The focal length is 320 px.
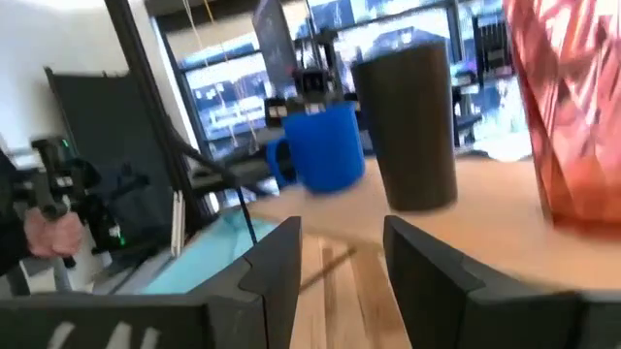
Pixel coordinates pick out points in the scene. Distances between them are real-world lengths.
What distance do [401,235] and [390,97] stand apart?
166mm

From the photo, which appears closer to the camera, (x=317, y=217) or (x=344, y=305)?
(x=317, y=217)

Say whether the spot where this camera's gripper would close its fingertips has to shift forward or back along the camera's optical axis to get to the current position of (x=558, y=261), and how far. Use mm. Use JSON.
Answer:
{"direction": "forward", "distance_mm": 57}

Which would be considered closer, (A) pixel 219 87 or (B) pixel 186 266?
(B) pixel 186 266

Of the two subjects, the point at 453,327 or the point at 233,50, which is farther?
the point at 233,50

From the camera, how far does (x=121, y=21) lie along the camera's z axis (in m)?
0.685

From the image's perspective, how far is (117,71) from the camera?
12.695 feet

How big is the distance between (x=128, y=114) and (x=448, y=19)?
3971mm

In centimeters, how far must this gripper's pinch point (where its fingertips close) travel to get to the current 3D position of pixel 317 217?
20.1

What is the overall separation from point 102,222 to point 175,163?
10.79 inches

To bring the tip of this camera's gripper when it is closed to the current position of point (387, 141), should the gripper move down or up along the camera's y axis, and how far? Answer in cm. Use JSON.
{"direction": "up", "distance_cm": 4.6}

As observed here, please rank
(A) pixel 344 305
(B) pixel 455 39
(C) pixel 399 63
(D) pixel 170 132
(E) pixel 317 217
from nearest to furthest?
1. (C) pixel 399 63
2. (E) pixel 317 217
3. (A) pixel 344 305
4. (D) pixel 170 132
5. (B) pixel 455 39

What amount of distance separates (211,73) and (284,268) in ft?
15.199

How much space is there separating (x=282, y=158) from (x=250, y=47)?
13.520ft

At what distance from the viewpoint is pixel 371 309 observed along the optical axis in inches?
15.08

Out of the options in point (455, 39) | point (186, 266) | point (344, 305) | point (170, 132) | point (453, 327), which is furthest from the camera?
point (455, 39)

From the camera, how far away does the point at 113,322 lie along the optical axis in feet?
0.116

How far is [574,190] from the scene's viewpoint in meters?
0.185

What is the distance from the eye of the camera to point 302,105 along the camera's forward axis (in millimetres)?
594

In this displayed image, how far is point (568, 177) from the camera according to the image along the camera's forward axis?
186mm

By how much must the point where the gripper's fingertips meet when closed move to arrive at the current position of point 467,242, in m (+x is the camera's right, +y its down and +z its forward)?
(0.088, 0.025, 0.095)

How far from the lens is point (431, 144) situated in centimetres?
24.2

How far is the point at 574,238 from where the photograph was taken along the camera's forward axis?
0.180 meters

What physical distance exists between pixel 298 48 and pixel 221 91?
11.283 ft

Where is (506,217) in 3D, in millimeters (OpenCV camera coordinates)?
(135, 29, 222)

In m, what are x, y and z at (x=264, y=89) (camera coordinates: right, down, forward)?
(-0.681, -1.168, 4.251)

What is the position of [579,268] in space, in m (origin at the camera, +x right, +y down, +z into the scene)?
(0.133, 0.046, 0.158)
